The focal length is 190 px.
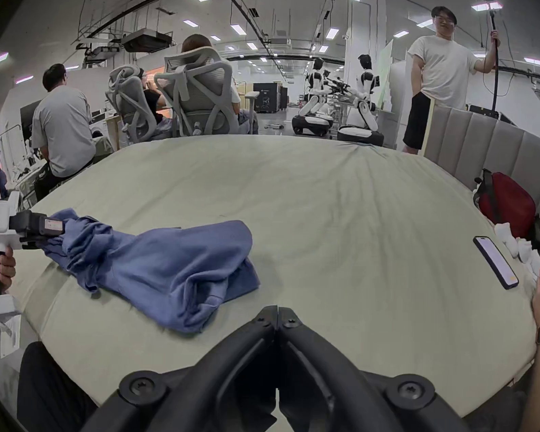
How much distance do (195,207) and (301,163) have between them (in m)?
0.373

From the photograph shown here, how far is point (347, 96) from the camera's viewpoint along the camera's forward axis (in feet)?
8.373

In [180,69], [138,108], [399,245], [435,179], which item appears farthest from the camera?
[138,108]

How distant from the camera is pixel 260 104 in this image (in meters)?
5.905

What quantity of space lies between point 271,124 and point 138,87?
3.675m

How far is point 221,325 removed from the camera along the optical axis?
0.184 meters

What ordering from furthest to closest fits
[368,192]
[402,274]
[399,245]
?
1. [368,192]
2. [399,245]
3. [402,274]

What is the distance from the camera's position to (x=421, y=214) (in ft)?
1.207

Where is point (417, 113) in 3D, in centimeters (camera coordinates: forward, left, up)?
(100.5, -105.3, 76.3)

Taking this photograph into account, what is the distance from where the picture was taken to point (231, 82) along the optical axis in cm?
94.1

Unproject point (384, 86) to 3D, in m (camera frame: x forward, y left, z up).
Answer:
(2.440, -1.901, 2.233)

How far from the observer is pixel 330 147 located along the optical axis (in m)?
0.823

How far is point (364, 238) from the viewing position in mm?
303

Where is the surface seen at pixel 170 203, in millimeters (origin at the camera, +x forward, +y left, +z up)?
(398, 221, 29)

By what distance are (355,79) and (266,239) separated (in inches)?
225.47

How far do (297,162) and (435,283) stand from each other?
0.523 m

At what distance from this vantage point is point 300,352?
0.064 meters

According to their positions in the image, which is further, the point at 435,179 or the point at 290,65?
the point at 290,65

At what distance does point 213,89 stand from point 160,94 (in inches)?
30.77

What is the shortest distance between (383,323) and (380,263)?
10.1 centimetres

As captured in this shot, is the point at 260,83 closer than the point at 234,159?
No

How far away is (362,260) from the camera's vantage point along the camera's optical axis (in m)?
0.260

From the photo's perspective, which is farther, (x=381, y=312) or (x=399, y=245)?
(x=399, y=245)
